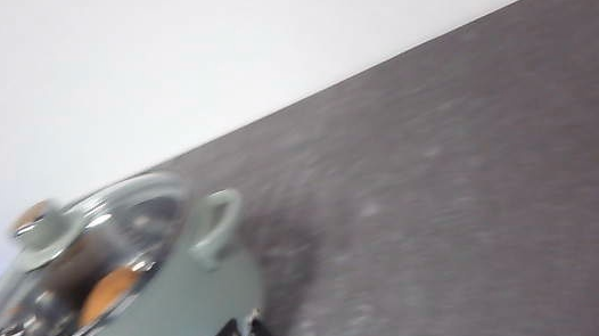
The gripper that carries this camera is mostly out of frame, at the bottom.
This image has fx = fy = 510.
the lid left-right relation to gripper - left
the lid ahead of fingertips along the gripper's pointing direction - 32.9 cm
